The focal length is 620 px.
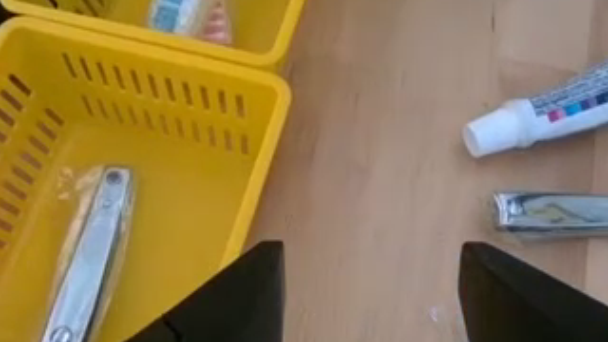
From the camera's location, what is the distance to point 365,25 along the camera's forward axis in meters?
0.294

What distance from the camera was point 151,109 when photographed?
25.4cm

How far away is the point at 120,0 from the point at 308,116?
0.360ft

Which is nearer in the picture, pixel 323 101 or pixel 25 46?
pixel 25 46

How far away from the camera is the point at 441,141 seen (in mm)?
270

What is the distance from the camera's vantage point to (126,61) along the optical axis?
0.755 ft

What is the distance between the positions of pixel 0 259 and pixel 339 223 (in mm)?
137

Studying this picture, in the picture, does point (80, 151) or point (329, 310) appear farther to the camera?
point (80, 151)

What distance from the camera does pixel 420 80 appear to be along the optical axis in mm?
282

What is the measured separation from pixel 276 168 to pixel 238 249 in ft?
0.248

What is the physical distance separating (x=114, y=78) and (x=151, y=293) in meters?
0.086

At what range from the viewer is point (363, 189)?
26.3 centimetres

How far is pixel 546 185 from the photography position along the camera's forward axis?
10.28 inches

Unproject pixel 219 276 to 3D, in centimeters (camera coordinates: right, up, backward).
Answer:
(-1.2, -1.6, -9.2)

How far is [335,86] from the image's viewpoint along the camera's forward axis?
0.924ft

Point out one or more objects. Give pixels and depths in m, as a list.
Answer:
- silver nail clipper (84, 261): 0.240 m

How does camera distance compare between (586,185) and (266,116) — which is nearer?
(266,116)

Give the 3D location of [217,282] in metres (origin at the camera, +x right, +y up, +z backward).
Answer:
(-0.012, -0.016, -0.089)
